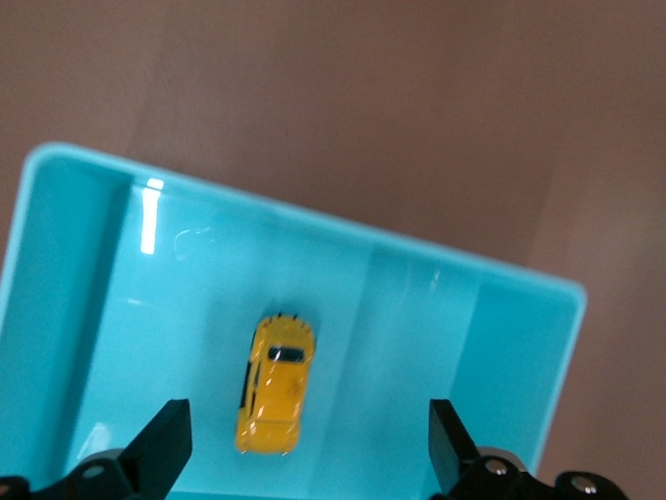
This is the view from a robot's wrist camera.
How far off is the car at pixel column 276, row 382 from whoever took this picture (cm)? No need to be exact. Reply in plain English.
Answer: Somewhere near 28 cm.
Judging from the image, how far is the car at pixel column 276, row 382 from point column 263, row 334 (cm)? No need to be exact. Reply in plain English.
Answer: About 3 cm apart.
checking depth order, point column 605, row 474 or point column 257, row 201 nearer the camera? Reply in plain English.
Answer: Going with point column 257, row 201.
Say the depth of point column 314, row 348. Measure in cm. No need to be exact. Reply in plain English.
Answer: Somewhere near 30 cm.
For this image, is the camera closer to point column 470, row 103 or not, when compared with point column 263, row 334? True or false?
Answer: false
